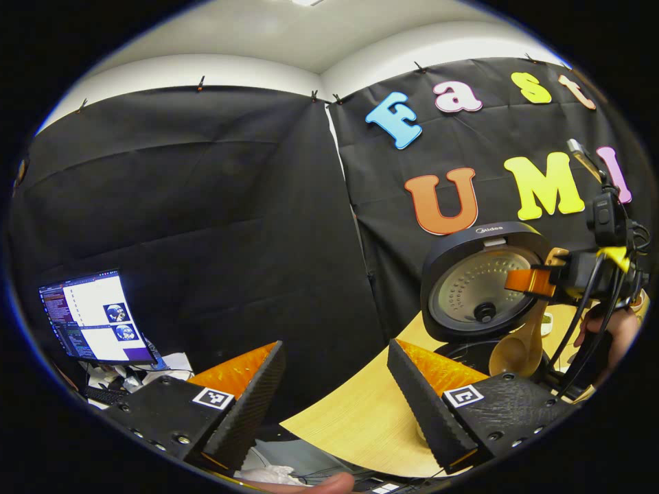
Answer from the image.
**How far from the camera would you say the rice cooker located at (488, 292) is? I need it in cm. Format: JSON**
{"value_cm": 26.8}

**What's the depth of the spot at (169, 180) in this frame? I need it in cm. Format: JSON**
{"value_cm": 55.4}

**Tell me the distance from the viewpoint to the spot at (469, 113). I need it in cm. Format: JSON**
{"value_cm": 63.0}

